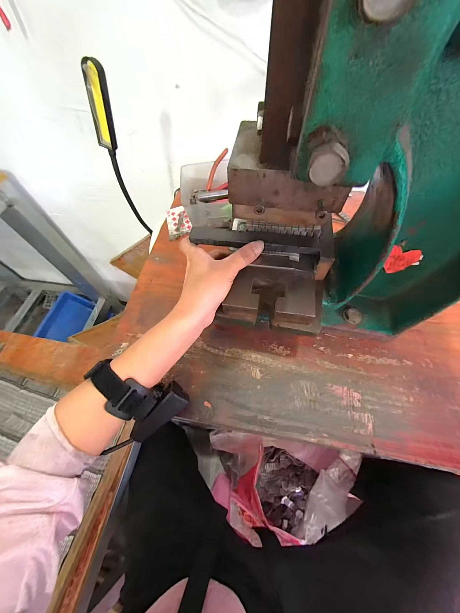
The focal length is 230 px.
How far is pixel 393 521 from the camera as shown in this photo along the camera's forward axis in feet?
1.183

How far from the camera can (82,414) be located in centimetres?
21.2

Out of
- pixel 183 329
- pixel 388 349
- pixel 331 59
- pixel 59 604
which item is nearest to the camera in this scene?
pixel 331 59

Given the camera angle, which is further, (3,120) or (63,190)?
(63,190)

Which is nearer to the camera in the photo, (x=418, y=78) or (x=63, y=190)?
(x=418, y=78)

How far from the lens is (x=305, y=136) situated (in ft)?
0.372

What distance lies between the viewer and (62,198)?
2.263ft

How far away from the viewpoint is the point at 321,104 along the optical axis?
102mm

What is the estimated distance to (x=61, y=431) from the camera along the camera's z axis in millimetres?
201

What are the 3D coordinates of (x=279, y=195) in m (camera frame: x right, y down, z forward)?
(0.044, -0.098, 0.200)

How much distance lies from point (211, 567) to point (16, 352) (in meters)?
0.634

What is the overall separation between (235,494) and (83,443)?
0.724 m

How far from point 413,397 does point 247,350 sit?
22.3 centimetres

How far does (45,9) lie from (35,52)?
0.208 feet

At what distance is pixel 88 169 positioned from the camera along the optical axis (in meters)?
0.608

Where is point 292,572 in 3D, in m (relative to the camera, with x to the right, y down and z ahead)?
(0.100, 0.427, 0.366)

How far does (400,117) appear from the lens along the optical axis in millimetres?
101

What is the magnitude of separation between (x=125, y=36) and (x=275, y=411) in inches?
25.43

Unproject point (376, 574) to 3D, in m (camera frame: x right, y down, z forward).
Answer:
(0.216, 0.397, 0.337)

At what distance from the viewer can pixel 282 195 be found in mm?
200

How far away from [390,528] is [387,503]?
31 millimetres

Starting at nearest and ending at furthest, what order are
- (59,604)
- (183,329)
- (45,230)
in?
(183,329) < (59,604) < (45,230)

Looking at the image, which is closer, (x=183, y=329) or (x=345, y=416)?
(x=183, y=329)
